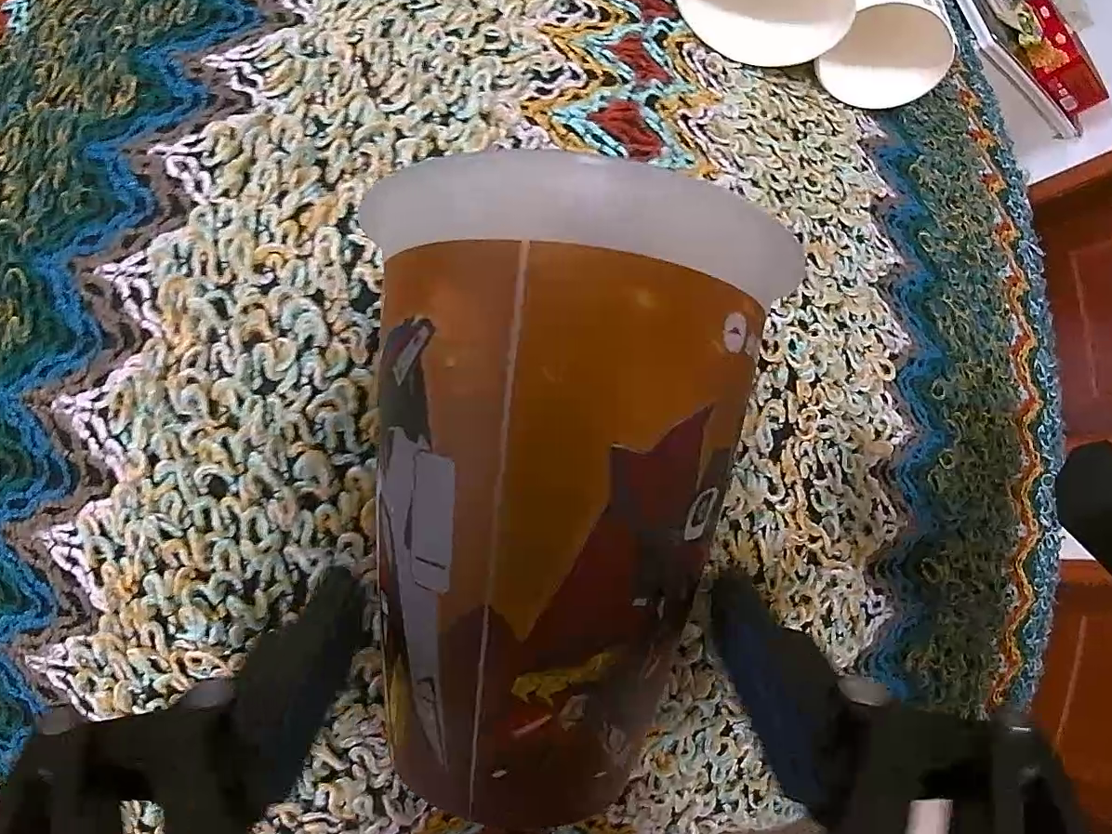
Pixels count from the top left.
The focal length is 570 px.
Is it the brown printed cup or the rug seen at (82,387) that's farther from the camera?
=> the rug
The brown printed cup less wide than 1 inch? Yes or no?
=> no
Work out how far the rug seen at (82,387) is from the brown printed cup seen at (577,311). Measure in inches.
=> 5.2 inches
